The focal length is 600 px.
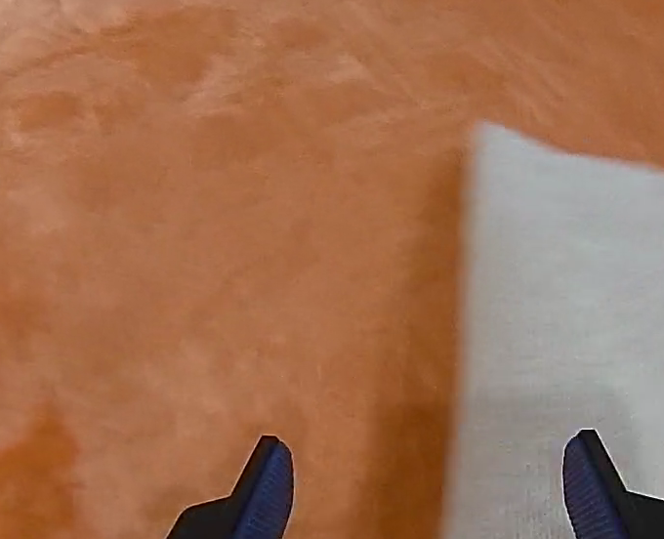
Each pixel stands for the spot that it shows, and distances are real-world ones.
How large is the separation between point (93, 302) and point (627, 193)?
0.306 metres

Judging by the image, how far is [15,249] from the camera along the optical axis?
29.1cm

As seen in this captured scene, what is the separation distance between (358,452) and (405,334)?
0.062 meters

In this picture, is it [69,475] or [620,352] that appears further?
[620,352]

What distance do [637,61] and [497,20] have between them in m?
0.124

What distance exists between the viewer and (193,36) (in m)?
0.406

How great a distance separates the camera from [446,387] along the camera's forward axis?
0.262 meters

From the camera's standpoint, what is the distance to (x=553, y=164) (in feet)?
1.132

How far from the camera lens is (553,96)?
15.54 inches

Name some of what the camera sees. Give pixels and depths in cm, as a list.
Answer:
- orange bedspread (135, 228): 30.2 cm

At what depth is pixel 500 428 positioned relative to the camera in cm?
25.0

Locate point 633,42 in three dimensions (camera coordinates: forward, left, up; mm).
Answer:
(458, -257, 206)

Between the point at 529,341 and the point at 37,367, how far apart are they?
233mm

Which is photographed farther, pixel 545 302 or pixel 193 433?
pixel 545 302

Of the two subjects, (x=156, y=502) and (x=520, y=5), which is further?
(x=520, y=5)

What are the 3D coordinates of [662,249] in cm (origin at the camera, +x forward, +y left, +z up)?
(30.8, -18.7, 1.3)

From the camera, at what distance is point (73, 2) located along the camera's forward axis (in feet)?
1.414

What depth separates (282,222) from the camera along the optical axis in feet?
1.021
